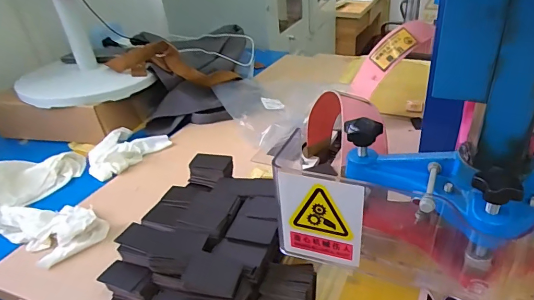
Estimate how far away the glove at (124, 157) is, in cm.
74.5
